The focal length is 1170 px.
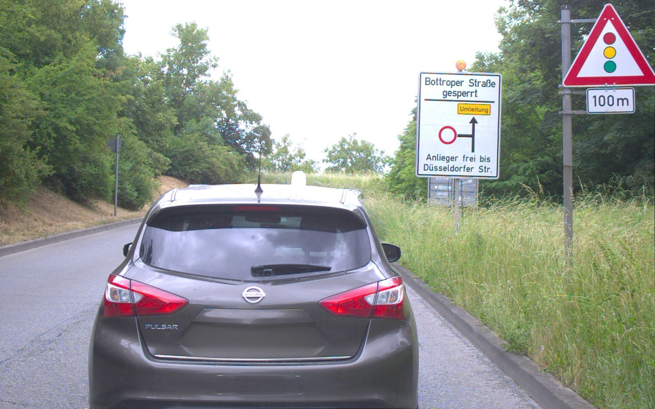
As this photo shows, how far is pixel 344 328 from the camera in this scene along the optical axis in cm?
579

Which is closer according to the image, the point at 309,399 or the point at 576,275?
the point at 309,399

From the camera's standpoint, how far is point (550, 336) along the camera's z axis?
9.24 meters

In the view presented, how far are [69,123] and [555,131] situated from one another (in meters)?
13.7

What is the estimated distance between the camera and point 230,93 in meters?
77.9

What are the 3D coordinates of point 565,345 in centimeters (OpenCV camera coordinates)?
(173, 104, 843)

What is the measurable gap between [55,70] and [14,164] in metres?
3.88

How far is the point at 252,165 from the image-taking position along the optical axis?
75.6 meters

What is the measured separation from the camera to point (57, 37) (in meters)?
35.7

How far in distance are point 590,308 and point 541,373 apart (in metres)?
0.71

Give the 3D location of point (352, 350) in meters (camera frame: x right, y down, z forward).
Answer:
(0.14, 0.75, 5.85)

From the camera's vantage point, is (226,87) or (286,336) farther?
(226,87)

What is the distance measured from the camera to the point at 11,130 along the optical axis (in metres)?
28.9

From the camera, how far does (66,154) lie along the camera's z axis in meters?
33.8

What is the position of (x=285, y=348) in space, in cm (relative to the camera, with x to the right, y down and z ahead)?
(-20, 73, 581)

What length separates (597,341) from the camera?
8161 mm

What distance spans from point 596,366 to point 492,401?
0.97 meters

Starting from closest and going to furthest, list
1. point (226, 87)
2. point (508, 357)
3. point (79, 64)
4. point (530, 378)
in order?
point (530, 378) < point (508, 357) < point (79, 64) < point (226, 87)

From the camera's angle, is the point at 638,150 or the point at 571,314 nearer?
the point at 571,314

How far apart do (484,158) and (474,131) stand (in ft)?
1.79

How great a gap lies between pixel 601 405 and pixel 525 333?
2515 millimetres

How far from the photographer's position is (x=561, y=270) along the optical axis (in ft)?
30.6

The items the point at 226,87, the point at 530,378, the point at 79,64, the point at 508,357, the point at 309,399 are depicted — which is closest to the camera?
the point at 309,399
